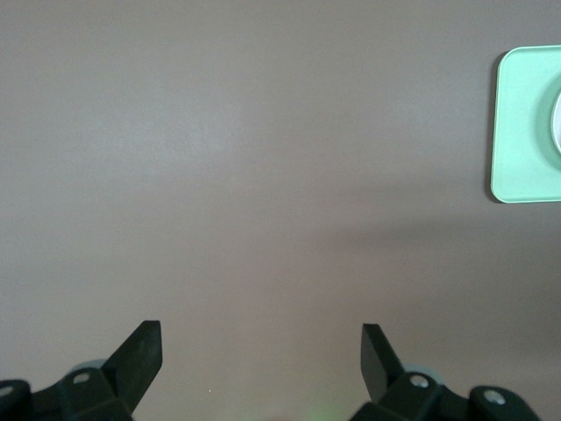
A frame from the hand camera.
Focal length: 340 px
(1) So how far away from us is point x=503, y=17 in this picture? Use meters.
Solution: Estimated at 0.570 m.
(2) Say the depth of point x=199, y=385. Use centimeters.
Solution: Point x=199, y=385 sits about 68.2 cm away.
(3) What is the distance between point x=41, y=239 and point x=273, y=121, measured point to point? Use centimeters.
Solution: Close to 48.6 cm.
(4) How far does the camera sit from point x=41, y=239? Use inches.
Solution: The camera is 25.0 in from point x=41, y=239.
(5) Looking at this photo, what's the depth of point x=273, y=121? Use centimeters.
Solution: Somewhere near 59.8 cm.
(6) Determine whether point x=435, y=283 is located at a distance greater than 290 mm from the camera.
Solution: Yes.
